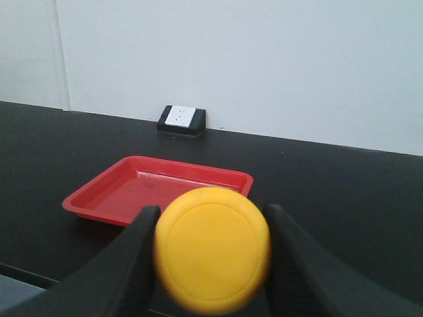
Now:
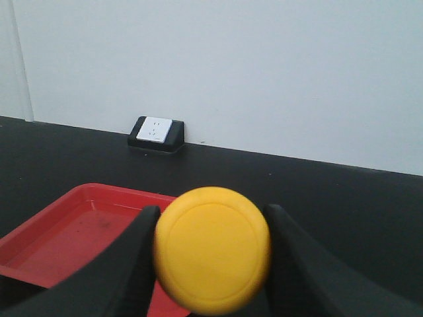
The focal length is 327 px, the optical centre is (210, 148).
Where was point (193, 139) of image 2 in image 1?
[213, 125]
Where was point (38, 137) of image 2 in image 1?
[78, 123]
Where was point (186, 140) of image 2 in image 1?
[207, 126]
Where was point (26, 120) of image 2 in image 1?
[64, 109]
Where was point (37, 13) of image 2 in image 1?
[78, 15]
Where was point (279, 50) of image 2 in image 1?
[291, 47]
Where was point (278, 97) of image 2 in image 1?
[289, 87]
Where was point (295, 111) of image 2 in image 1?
[303, 99]
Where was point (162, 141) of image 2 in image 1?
[188, 126]
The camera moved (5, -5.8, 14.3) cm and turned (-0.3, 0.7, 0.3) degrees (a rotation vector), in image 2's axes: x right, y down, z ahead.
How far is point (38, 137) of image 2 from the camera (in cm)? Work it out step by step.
In image 1: (78, 123)
Lens distortion: small
Without the rotation = (78, 123) rotated by (0.3, -0.7, -0.3) degrees = (73, 122)
Parallax in x = 73 - 38 = 35 px
Pixels from centre = 73 - 210 = -137 px
Depth = (focal length * move right - pixels from centre * move ahead) / parallax = (327 * 5 - (-137) * 14.3) / 35 = (1635 - (-1959.1)) / 35 = 3594.1 / 35 = 102.7 cm
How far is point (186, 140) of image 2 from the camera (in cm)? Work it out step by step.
In image 1: (207, 126)
Lens distortion: small
Without the rotation = (207, 126) rotated by (0.3, -0.7, -0.3) degrees = (203, 124)
Parallax in x = 203 - 186 = 17 px
Pixels from centre = 203 - 210 = -7 px
Depth = (focal length * move right - pixels from centre * move ahead) / parallax = (327 * 5 - (-7) * 14.3) / 17 = (1635 - (-100.1)) / 17 = 1735.1 / 17 = 102.1 cm
